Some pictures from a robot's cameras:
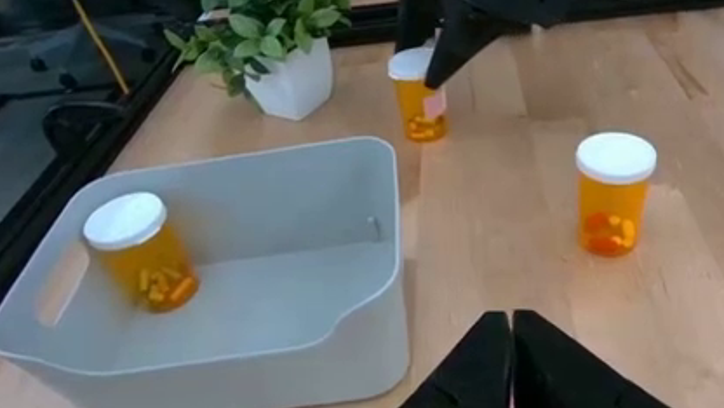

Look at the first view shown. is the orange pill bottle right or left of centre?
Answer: left
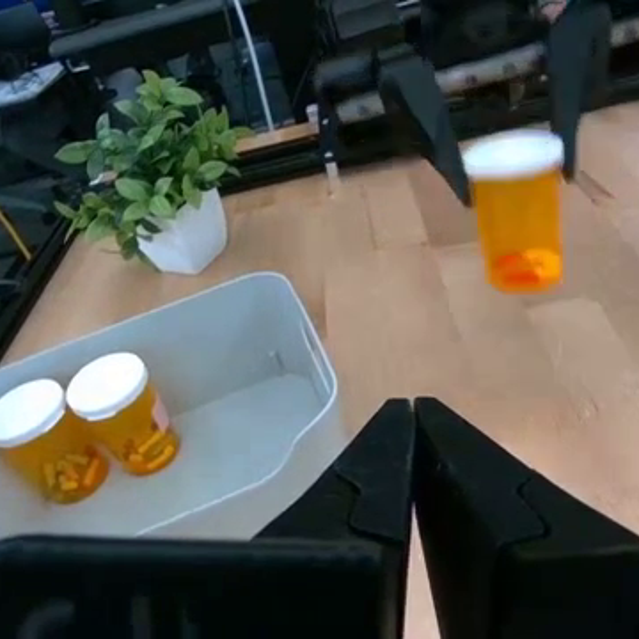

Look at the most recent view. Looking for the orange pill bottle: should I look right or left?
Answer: left
